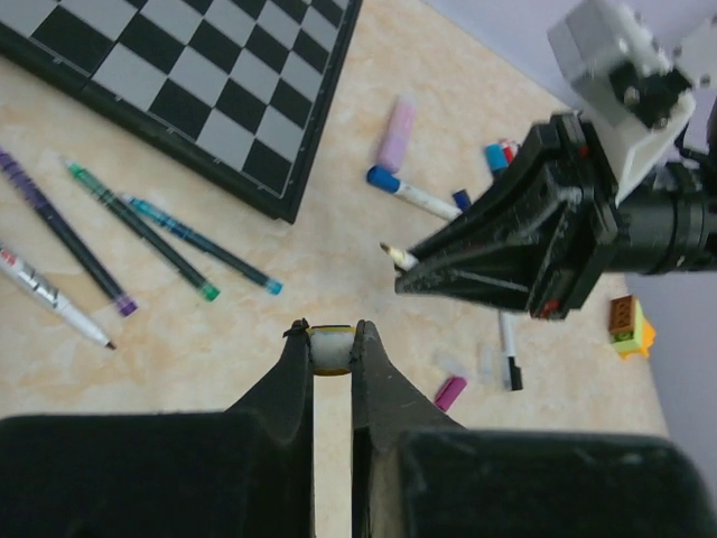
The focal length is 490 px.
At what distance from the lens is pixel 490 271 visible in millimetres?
280

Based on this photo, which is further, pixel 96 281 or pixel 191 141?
pixel 191 141

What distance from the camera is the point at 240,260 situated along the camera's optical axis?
330 millimetres

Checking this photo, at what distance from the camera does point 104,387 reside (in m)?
0.258

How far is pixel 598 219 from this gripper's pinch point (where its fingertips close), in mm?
139

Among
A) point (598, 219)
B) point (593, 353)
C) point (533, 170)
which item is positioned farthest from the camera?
point (593, 353)

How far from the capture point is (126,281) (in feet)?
0.928

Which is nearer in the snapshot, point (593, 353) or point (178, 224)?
point (178, 224)

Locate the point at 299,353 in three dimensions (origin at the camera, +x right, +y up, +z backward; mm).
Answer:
(-14, -20, -111)

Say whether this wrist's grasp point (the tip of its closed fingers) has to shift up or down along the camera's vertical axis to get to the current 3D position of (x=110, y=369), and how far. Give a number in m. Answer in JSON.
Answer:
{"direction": "down", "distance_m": 0.037}

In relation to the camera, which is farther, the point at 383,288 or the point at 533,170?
the point at 383,288

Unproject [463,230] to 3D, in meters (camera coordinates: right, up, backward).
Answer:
(0.060, 0.022, -0.282)

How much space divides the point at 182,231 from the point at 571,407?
477 millimetres

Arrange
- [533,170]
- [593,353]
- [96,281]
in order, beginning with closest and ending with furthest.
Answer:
[533,170], [96,281], [593,353]

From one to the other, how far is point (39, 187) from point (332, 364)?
0.817 feet

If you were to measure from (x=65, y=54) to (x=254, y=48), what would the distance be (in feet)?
0.482

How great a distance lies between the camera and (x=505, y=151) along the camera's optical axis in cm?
63.9

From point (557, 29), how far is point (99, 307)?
0.269 m

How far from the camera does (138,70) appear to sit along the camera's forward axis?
310 millimetres

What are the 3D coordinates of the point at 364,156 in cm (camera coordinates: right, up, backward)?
(0.5, 10.8, -46.6)

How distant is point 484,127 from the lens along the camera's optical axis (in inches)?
25.48

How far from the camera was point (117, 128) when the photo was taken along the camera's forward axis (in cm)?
30.9

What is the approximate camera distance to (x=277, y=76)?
39.1 cm

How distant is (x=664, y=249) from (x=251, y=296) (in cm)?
24.7

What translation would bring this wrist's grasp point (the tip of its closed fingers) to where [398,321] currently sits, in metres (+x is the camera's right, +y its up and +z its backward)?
(0.040, -0.026, -0.275)

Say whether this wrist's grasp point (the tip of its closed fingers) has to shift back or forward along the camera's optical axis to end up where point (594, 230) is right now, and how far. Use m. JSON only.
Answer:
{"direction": "forward", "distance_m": 0.077}
